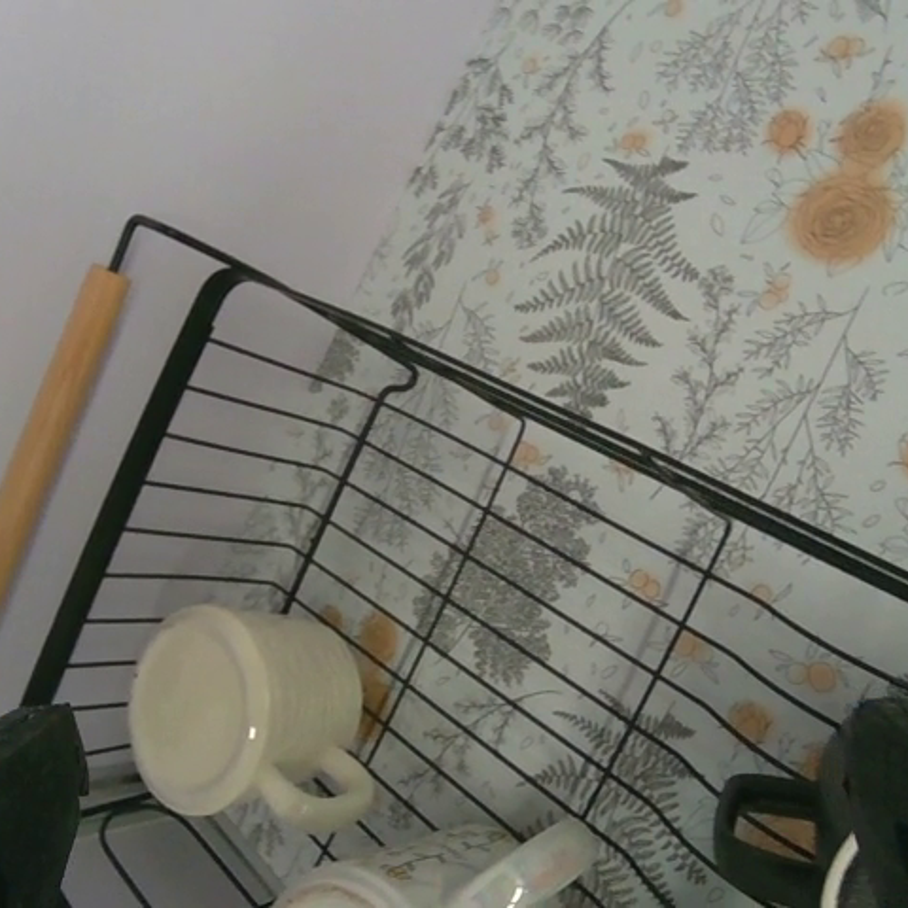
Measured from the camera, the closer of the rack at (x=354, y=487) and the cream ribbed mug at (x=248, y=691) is the cream ribbed mug.
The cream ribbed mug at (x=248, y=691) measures 11.9 cm across.
